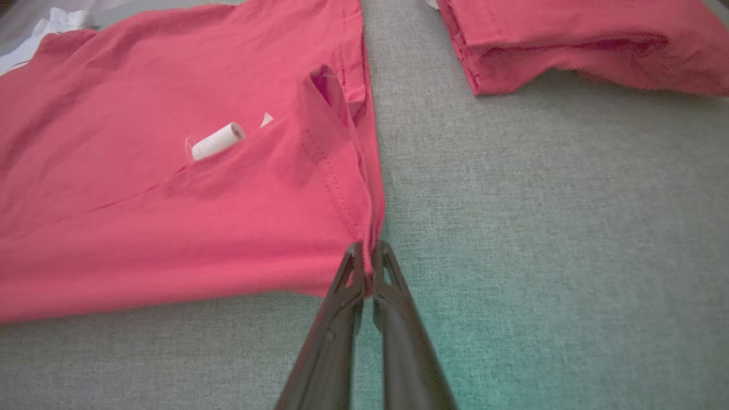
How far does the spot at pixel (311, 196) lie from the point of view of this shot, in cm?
13.1

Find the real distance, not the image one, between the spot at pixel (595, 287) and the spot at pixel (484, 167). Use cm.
7.2

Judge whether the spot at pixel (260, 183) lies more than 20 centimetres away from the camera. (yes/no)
no

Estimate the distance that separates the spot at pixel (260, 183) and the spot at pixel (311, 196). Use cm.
2.9

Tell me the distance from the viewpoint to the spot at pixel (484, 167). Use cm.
14.2

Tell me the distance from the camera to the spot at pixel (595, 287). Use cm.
11.7

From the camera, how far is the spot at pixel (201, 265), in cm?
13.2

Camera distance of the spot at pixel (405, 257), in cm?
13.0

